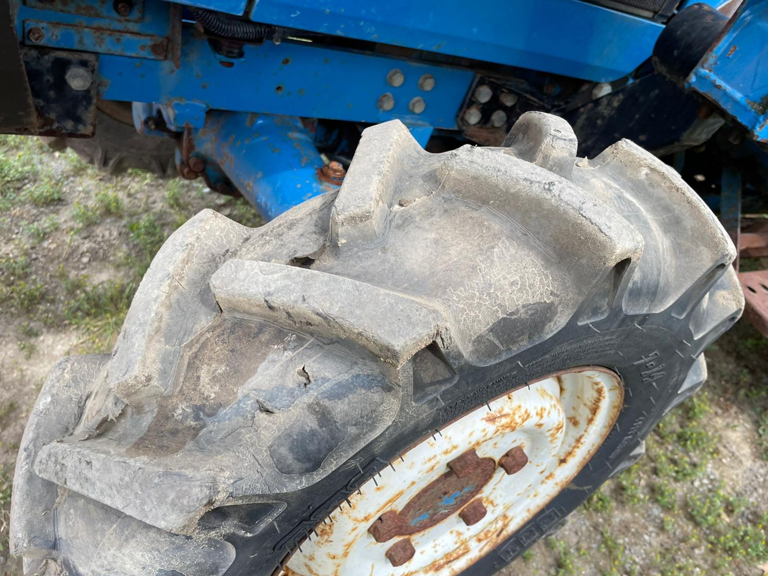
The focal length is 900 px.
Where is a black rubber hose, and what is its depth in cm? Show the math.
Pixel: (230, 26)
Edges: (190, 11), (267, 36)
Apparent span = sqrt((267 - 190)^2 + (36 - 11)^2) = 81 px
True span: about 9.8 cm
Distance from the camera = focal length * true span / apparent span = 900 * 9.8 / 81 = 108.9 cm
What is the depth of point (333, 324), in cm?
83.6
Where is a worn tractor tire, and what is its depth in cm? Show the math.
Pixel: (121, 144)
Edges: (45, 137), (173, 157)
Apparent span = sqrt((173 - 45)^2 + (157 - 137)^2) = 130 px
True span: about 21.4 cm
Distance from the camera = focal length * true span / apparent span = 900 * 21.4 / 130 = 148.2 cm
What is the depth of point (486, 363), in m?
0.91
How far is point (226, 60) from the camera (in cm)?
117.4
